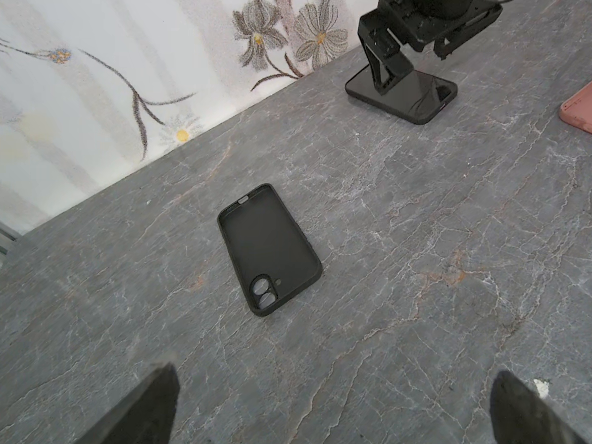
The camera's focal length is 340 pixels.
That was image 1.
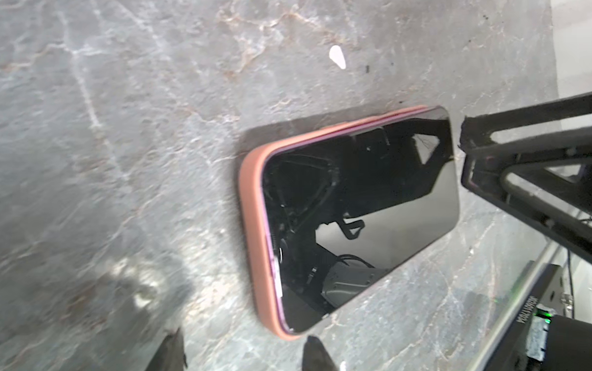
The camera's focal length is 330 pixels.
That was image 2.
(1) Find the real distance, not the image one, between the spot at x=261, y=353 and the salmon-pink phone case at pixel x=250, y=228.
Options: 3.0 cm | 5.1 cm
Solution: 5.1 cm
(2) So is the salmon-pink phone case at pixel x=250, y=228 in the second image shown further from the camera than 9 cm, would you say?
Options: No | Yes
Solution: Yes
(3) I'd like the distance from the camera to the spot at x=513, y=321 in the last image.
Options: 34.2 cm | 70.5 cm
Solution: 34.2 cm
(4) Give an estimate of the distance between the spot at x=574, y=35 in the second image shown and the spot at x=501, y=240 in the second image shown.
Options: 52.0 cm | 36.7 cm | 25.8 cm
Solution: 36.7 cm
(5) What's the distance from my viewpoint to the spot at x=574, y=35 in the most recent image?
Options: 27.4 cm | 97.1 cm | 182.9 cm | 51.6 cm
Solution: 51.6 cm
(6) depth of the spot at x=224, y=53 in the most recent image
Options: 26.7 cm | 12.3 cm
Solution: 12.3 cm
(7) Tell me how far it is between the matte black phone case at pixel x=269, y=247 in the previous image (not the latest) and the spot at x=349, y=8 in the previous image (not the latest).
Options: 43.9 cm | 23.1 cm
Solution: 43.9 cm
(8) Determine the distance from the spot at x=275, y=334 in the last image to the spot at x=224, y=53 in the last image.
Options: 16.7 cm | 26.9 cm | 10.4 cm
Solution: 10.4 cm
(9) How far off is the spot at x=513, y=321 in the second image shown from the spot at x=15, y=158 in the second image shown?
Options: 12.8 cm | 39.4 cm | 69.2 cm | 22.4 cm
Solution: 39.4 cm
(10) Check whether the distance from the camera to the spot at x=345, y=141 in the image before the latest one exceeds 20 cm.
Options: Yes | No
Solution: Yes
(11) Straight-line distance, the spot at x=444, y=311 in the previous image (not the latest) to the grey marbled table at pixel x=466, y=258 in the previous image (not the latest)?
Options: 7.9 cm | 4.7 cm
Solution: 4.7 cm
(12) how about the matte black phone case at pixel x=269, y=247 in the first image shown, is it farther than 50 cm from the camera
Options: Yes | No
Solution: No
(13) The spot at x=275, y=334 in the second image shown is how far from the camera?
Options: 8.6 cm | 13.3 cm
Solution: 13.3 cm
